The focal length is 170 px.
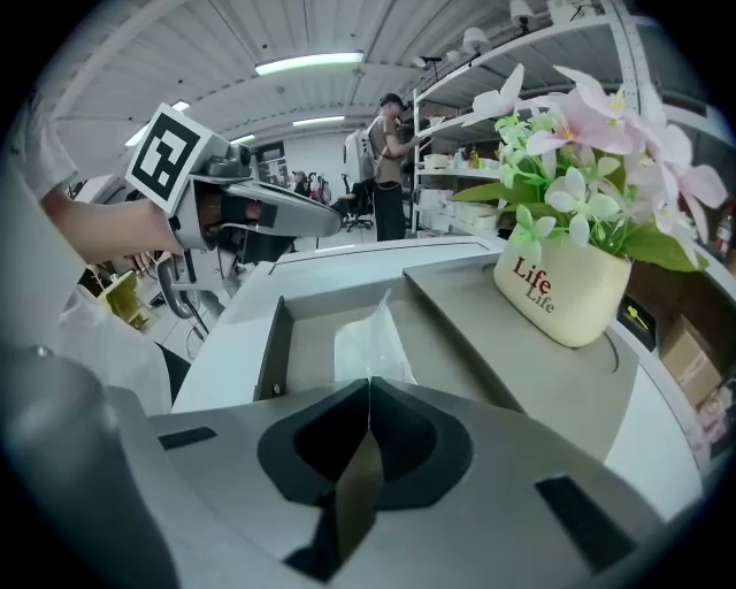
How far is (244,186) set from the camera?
10.7 cm

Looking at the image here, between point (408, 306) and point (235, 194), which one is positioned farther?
point (408, 306)

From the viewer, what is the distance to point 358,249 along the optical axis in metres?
0.391

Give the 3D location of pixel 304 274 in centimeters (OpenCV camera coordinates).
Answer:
(-12.0, -3.8, 31.0)

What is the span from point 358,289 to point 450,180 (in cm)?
244.6

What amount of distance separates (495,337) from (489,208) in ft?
4.938

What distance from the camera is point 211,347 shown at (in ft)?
0.574

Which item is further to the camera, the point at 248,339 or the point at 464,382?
the point at 248,339

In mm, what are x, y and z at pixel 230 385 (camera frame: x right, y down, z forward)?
(-141, 92, 138)

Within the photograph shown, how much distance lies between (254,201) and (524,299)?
0.236m

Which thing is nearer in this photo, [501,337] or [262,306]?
[501,337]

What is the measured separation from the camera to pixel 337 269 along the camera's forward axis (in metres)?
0.314

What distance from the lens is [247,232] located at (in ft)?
0.481

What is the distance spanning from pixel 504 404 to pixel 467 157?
171.3 cm

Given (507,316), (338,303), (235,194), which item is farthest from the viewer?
(338,303)

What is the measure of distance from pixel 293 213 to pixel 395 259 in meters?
0.238

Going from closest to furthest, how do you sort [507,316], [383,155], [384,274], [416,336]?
[507,316], [416,336], [384,274], [383,155]

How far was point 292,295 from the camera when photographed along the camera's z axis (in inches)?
10.16

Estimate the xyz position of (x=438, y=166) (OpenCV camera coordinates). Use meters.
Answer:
(0.648, -1.203, 1.345)

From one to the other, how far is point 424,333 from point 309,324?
0.129 meters

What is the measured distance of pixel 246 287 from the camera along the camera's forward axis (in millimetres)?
289

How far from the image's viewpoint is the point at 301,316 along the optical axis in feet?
0.663

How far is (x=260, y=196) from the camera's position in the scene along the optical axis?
0.362 ft
